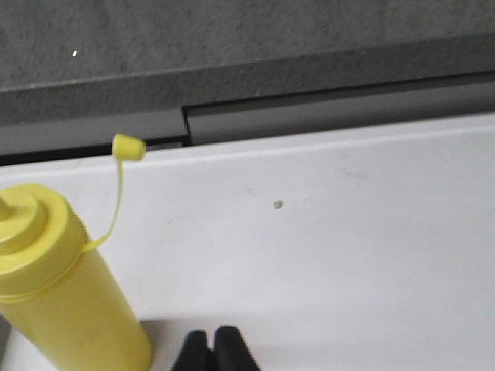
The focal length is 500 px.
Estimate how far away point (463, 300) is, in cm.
36.6
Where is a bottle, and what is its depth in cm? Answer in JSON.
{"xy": [25, 249], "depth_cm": 23.9}
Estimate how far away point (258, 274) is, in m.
0.408
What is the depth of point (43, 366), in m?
0.381
